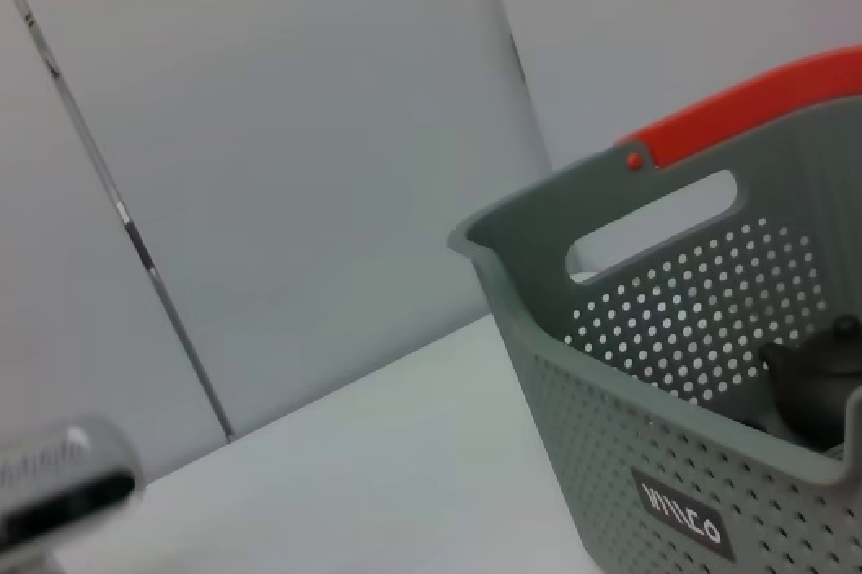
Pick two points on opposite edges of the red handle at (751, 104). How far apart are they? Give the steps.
True size ≈ 2.5 cm
Endpoints: (744, 83), (759, 125)
Size in pixels = √((759 - 744)² + (125 - 83)²) = 45 px
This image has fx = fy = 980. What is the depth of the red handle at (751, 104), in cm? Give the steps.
Depth = focal length · true size / size in pixels = 980 · 2.5 / 45 = 54.4 cm
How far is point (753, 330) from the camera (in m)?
0.58
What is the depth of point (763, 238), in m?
0.57
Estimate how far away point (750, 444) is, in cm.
30.0
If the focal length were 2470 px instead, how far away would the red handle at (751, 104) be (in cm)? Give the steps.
Depth = focal length · true size / size in pixels = 2470 · 2.5 / 45 = 137.2 cm
